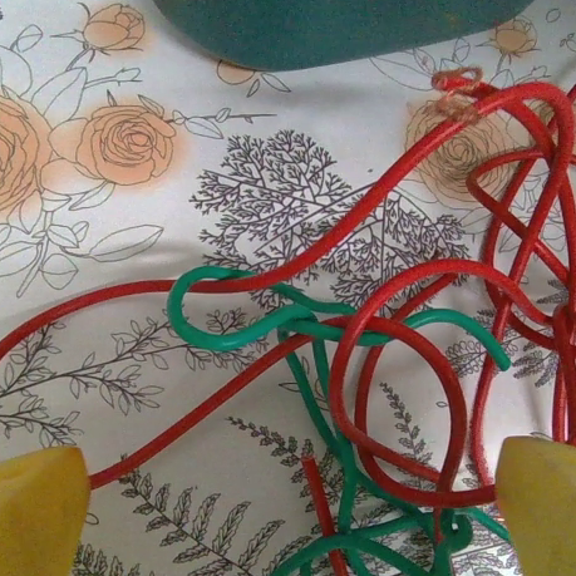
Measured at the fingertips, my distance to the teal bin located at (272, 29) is 0.109 m.
